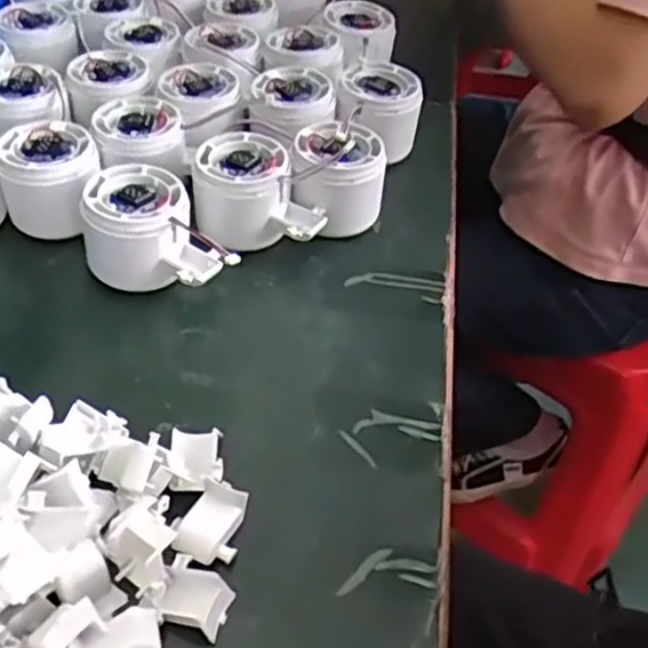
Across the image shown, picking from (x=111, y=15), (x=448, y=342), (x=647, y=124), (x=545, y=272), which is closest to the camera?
(x=448, y=342)

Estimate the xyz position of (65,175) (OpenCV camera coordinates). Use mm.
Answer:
(-148, -85, 431)

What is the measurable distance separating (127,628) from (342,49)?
42.7 cm

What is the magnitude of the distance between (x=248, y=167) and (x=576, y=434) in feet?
2.160

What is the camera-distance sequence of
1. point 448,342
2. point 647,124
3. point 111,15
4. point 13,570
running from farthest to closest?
point 647,124, point 111,15, point 448,342, point 13,570

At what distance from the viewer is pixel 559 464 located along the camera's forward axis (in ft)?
3.194

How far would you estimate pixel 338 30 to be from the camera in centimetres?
56.5

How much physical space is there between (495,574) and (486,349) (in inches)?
15.18

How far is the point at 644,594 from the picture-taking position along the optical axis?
49.31 inches

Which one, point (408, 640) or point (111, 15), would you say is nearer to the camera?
point (408, 640)

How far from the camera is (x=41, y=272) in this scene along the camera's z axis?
43.1cm

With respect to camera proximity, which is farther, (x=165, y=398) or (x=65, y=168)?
(x=65, y=168)

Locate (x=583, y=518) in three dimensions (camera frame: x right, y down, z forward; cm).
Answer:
(34.5, 25.9, 101.8)

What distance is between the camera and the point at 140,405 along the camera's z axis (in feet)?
1.233

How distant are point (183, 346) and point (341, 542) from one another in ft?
0.451

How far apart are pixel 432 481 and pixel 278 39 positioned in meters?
0.355

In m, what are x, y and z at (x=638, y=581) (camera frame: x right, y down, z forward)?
(0.517, 0.424, 1.261)

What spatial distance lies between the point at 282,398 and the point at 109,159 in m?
0.190

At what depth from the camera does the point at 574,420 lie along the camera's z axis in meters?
0.925

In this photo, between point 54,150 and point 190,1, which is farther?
point 190,1

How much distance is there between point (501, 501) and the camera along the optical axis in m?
1.009

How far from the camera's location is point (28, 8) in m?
0.566

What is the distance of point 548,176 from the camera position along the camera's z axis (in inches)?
30.68
